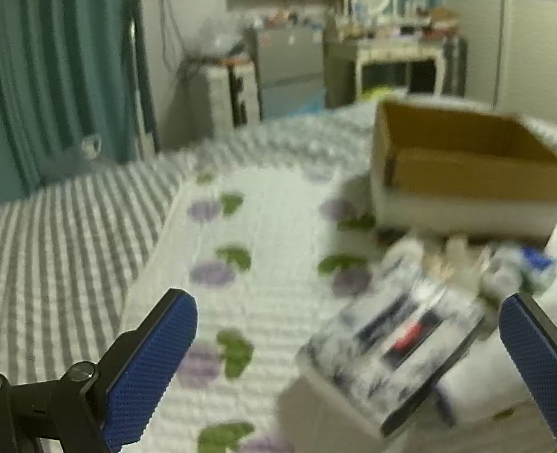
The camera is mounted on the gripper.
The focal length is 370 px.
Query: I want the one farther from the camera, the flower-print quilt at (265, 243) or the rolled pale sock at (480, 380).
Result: the flower-print quilt
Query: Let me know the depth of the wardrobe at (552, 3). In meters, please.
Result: about 1.53 m
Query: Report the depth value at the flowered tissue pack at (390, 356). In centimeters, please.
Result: about 22 cm
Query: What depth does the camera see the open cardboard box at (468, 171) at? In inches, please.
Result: about 12 in
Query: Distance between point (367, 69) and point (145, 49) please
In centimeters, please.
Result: about 140 cm
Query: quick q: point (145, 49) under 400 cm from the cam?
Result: yes
